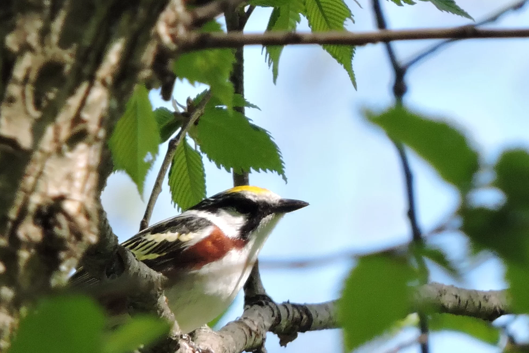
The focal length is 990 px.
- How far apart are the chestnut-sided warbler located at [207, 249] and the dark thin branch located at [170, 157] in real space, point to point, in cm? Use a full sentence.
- The chestnut-sided warbler located at [207, 249] and the dark thin branch located at [170, 157] are 8.1 centimeters apart.
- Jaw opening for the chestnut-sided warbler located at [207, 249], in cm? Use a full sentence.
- A grasp on the chestnut-sided warbler located at [207, 249] requires a jaw opening of about 4.2 centimeters.
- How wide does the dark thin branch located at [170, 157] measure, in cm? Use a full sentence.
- The dark thin branch located at [170, 157] has a width of 0.3 centimeters.
